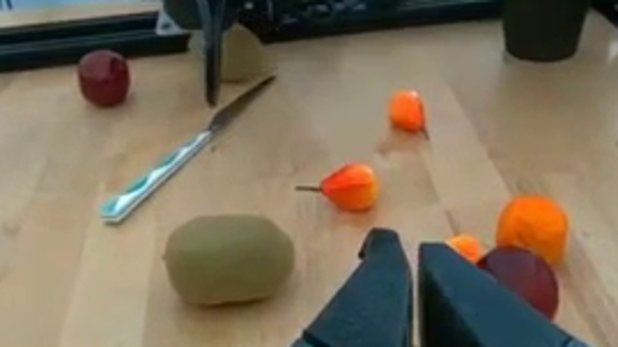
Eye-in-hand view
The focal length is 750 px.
What's the z-distance of pixel (586, 145) from the camera?
A: 26.5 cm B: 52.7 cm
B
Camera-wise, pixel (290, 221) or pixel (90, 118), which is closer?
A: pixel (290, 221) B: pixel (90, 118)
A
quick check: pixel (150, 219) or pixel (230, 106) closer to cam?
A: pixel (150, 219) B: pixel (230, 106)
A
Of pixel (263, 237) and pixel (134, 145), which sits deeper in the scene?
A: pixel (134, 145) B: pixel (263, 237)
A
